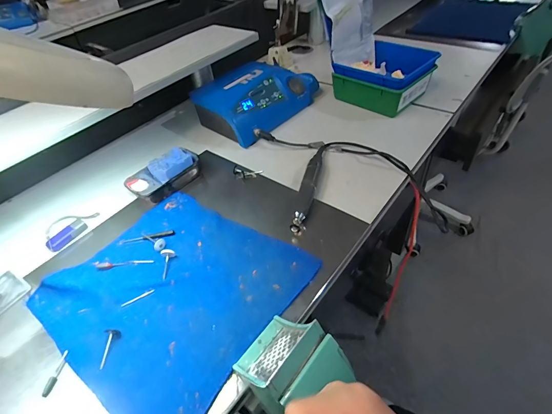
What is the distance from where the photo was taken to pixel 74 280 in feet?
1.44

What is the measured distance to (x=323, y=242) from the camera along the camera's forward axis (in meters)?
0.47

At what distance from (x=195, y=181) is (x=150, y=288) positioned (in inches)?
8.84

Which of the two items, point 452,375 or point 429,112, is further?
point 452,375

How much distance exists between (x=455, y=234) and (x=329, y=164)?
45.67 inches

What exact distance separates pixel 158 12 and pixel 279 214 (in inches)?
70.34

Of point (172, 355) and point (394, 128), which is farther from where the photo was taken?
point (394, 128)

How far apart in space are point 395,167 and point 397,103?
6.68 inches

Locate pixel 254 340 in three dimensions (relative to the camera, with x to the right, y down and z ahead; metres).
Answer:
(-0.024, 0.152, 0.366)

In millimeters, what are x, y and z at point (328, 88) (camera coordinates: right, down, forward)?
(131, -292, 797)

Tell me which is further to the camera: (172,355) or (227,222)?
(227,222)

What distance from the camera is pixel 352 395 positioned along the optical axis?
20.6 centimetres

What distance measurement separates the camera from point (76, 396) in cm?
34.4

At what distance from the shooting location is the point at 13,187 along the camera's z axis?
0.60 meters

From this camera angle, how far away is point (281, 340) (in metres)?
0.35

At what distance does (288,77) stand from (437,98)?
0.34 m

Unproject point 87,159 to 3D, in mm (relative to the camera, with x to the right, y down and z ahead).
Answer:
(-410, -104, 701)

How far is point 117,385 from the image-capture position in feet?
1.14

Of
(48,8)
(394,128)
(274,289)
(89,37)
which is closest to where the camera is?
(274,289)

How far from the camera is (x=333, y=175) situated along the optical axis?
563 mm

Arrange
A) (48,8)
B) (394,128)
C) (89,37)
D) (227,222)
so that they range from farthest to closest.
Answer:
(48,8) > (89,37) > (394,128) > (227,222)

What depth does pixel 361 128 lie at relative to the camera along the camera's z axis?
0.74 meters

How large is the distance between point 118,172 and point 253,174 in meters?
0.31
